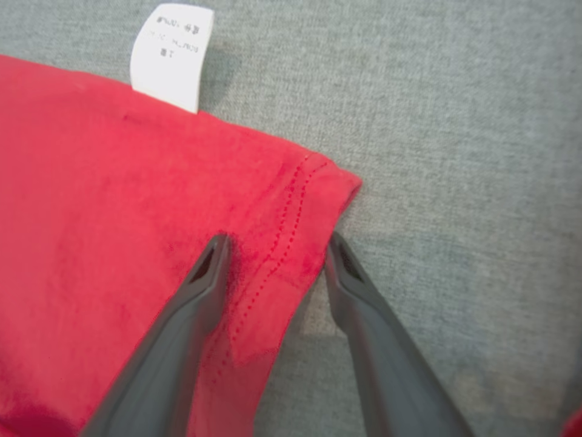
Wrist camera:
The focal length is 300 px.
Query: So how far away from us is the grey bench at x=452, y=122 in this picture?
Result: The grey bench at x=452, y=122 sits about 9.4 cm away.
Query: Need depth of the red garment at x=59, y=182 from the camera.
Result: That's 10.8 cm.
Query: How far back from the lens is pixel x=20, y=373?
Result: 10.1 cm.
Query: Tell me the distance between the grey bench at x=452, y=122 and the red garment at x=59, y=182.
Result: About 14.1 cm apart.
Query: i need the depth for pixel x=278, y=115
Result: It's 10.0 cm away.
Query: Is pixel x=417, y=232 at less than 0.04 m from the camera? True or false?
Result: False
